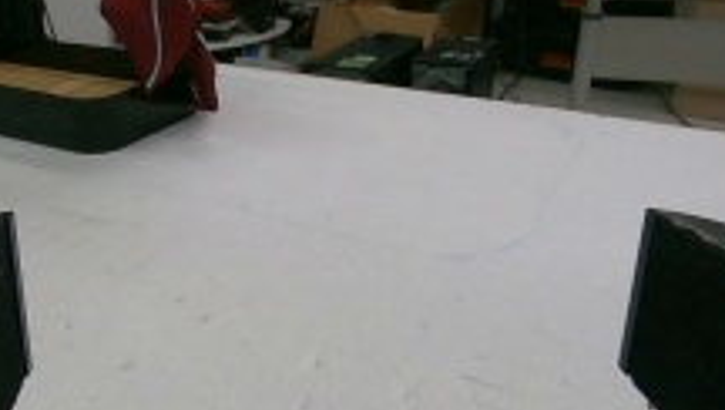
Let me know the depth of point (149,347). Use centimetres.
21.9 centimetres
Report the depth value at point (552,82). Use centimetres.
295.0 centimetres
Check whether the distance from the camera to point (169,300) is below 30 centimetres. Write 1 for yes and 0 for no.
1
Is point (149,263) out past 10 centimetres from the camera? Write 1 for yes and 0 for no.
1
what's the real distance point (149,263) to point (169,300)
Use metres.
0.028 metres
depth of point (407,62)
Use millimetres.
1850 millimetres
